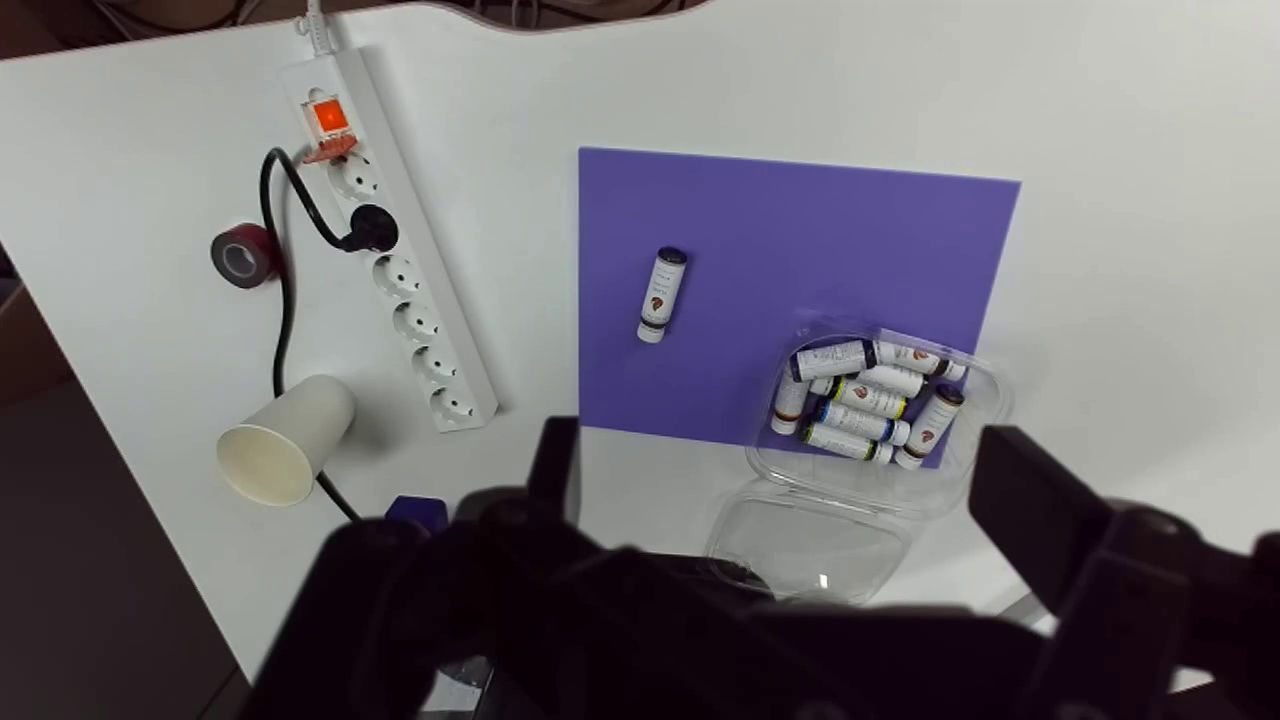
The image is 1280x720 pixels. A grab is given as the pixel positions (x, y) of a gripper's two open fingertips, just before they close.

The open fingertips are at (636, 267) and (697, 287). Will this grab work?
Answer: Yes

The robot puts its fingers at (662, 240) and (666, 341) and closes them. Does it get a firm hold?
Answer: Yes

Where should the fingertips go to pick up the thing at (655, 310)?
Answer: [[637, 286], [687, 299]]

